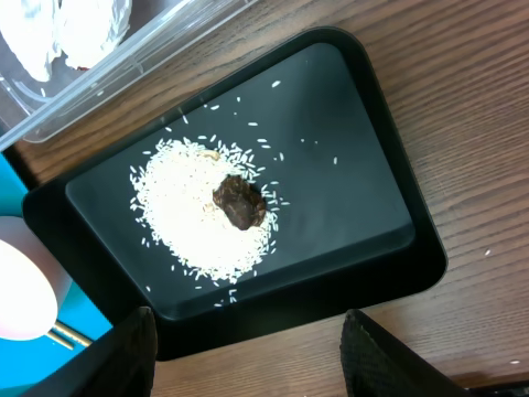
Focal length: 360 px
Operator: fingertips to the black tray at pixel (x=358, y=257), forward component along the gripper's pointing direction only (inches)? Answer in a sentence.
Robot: Counting only the direction the gripper points, the black tray at pixel (x=358, y=257) is ahead of the jaw tips by 6.7 in.
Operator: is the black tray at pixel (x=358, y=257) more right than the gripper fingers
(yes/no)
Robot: yes
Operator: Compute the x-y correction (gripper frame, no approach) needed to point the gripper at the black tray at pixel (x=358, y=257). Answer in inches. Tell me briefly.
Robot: Go 3.5 in right and 3.6 in down.
